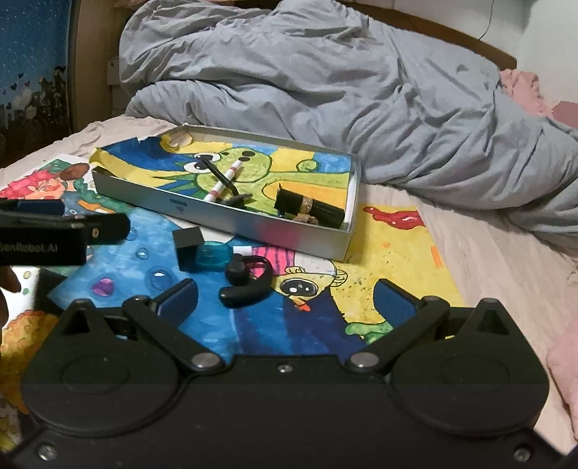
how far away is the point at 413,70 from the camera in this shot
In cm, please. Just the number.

43.4

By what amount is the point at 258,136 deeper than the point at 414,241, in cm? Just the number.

15.0

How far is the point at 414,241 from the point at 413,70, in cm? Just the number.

36.7

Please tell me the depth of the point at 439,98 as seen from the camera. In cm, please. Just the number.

41.4

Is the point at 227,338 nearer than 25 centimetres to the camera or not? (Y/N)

Y.

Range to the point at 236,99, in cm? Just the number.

48.9

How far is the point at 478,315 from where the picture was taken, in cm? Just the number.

6.8

